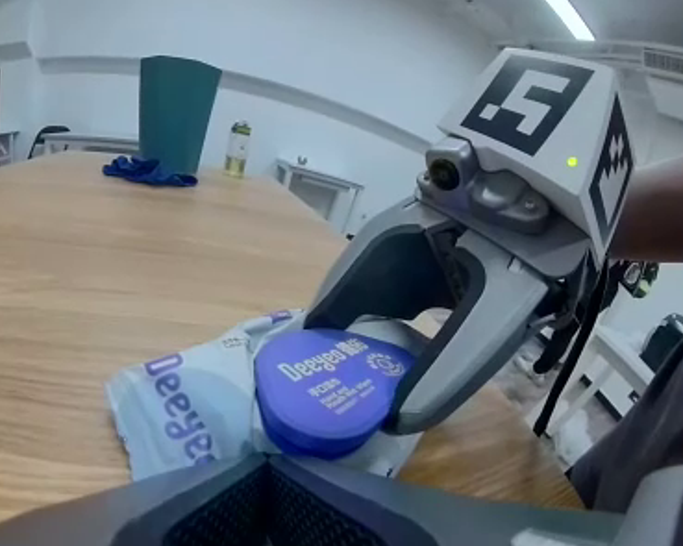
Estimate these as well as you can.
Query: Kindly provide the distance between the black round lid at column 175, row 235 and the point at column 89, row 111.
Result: No black round lid visible
Query: Which is at less depth: the point at column 86, row 467 or the point at column 54, row 306?
Result: The point at column 86, row 467
Query: Compute the depth of the lid in camera coordinates.
Result: 12.9 centimeters
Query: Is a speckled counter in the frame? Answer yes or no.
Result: No
